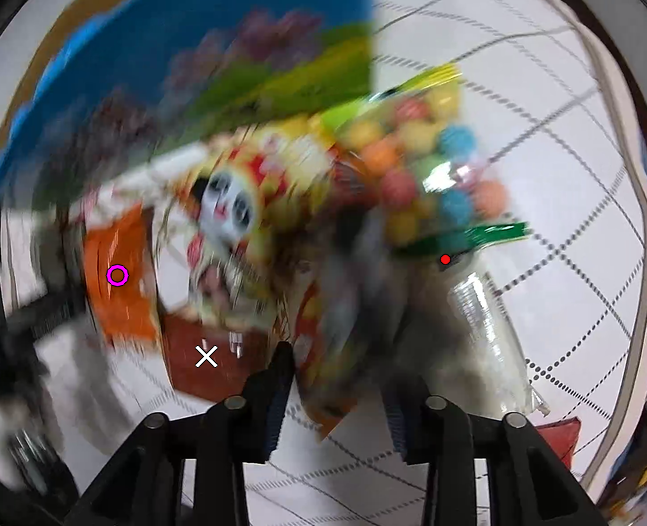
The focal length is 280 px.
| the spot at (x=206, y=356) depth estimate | 17.1 cm. |
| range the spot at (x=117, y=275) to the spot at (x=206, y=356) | 9.8 cm. |
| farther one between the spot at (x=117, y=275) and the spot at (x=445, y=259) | The spot at (x=117, y=275). |
